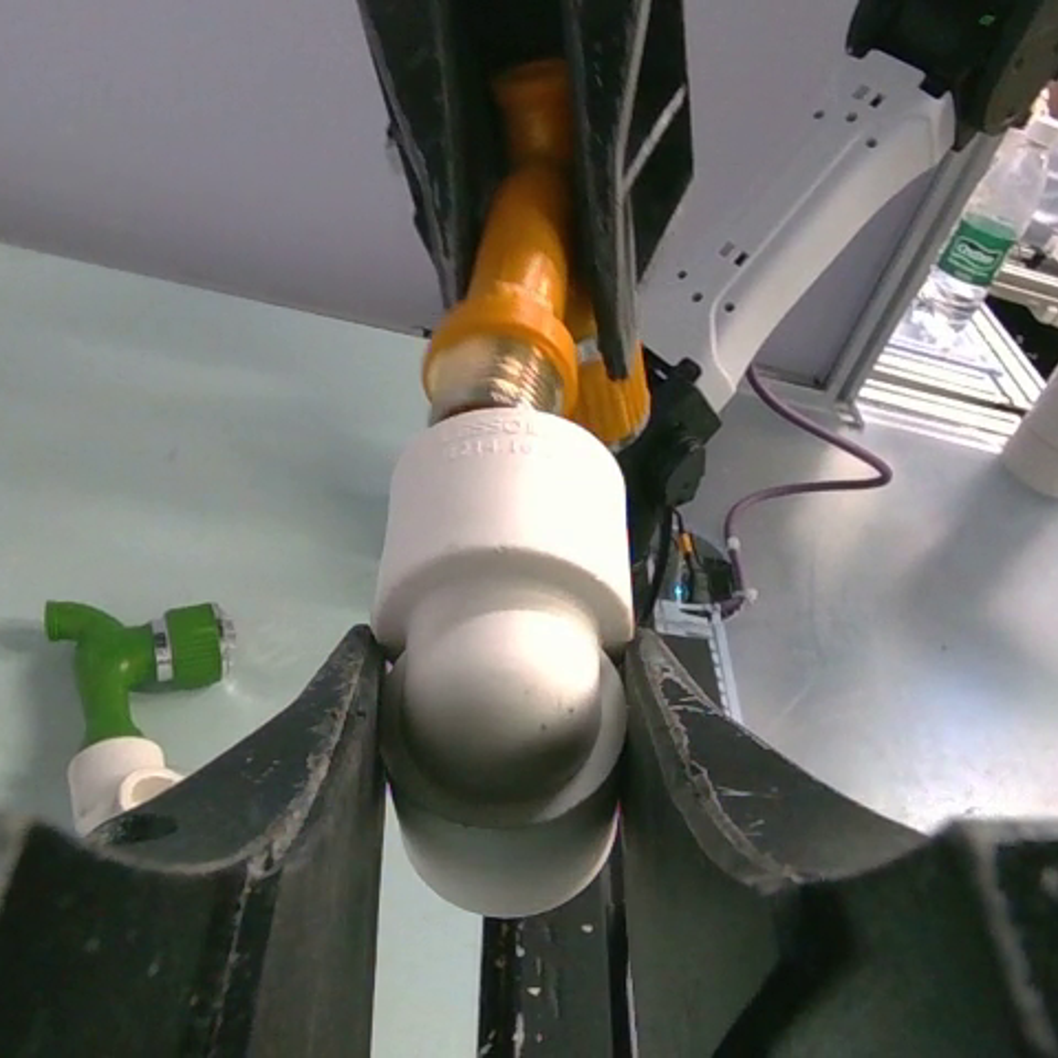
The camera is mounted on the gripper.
### Work out how long the white elbow fitting located at 503,574 is. Give it in millimeters. Reply in plain English.
About 71 mm, I think.

### From this vantage point, how far off is the green tap? Give it in millimeters. Reply in plain English.
436 mm from the camera.

### Quick one: is the white elbow fitting located at 503,574 under 10 mm wide? Write 1 for yes and 0 for no.
0

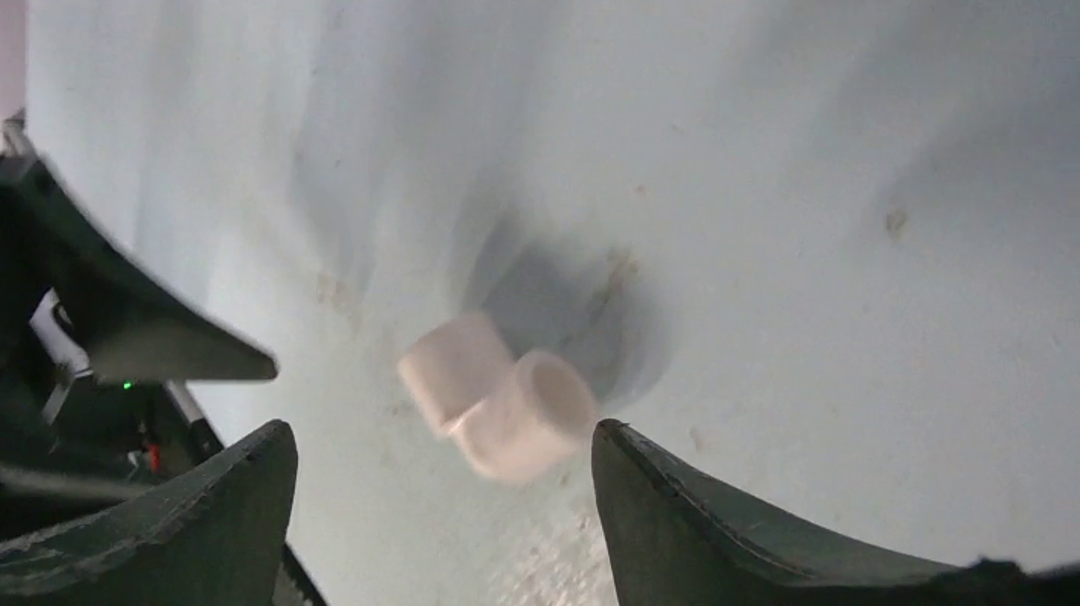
### From this vantage point, how far off is the white elbow fitting? Give it in millimeters. Reply in plain English.
197 mm from the camera.

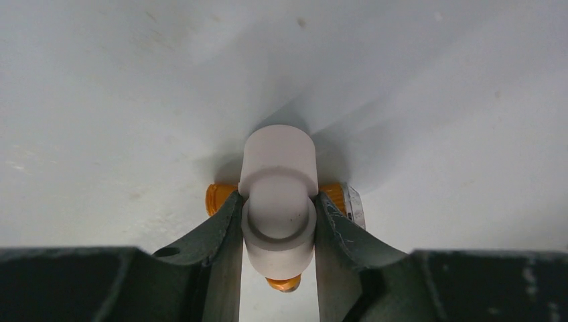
### From this vantage point, how far off is the white fitting? Give it in millimeters. Reply in plain English.
124 mm from the camera.

